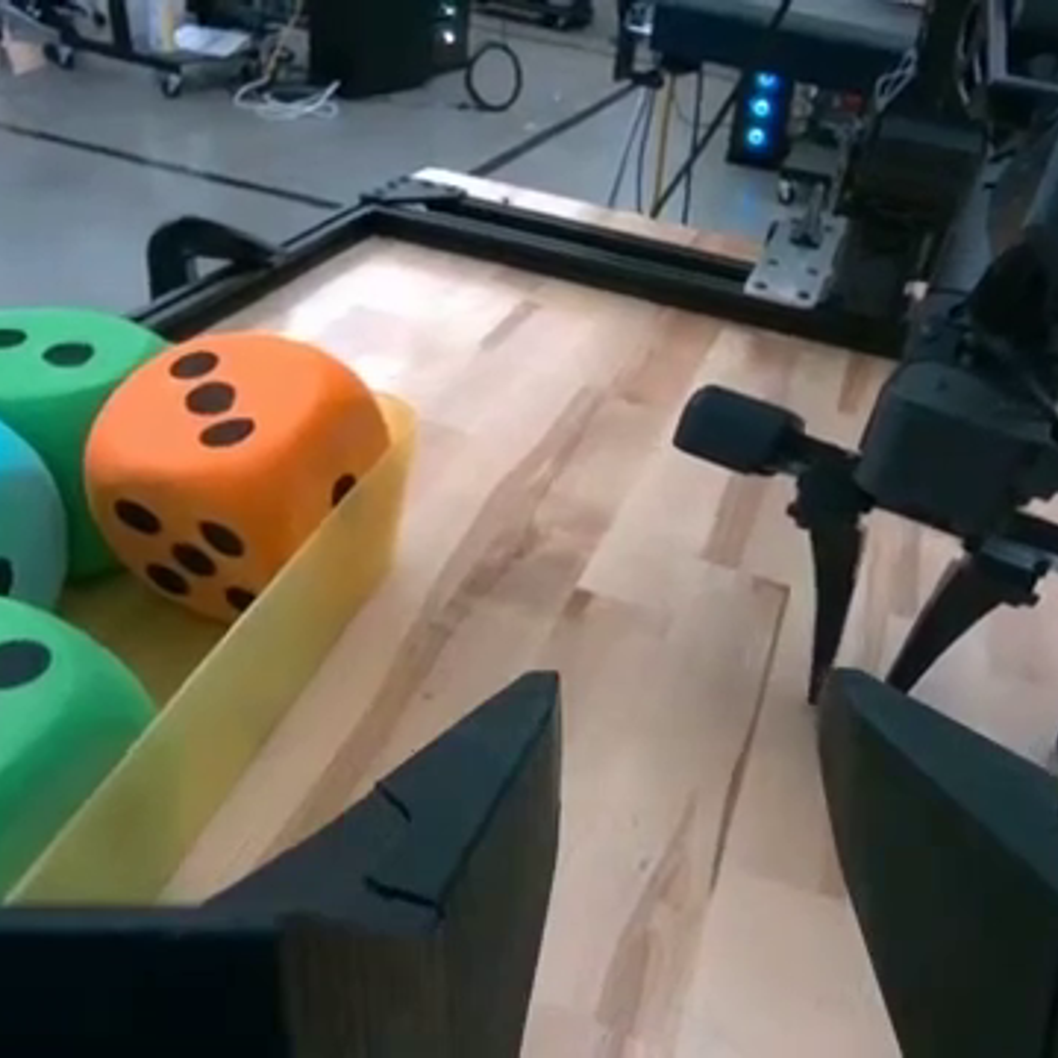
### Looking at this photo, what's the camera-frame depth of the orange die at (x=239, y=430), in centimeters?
It's 31.4 cm away.

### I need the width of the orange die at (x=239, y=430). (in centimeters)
Approximately 10.2 cm.

